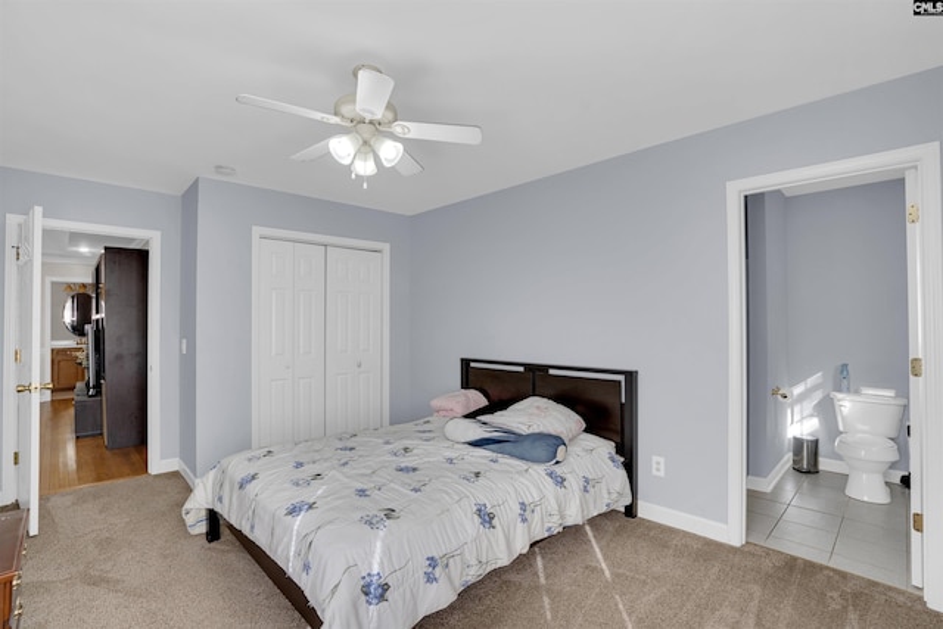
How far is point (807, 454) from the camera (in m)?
4.027
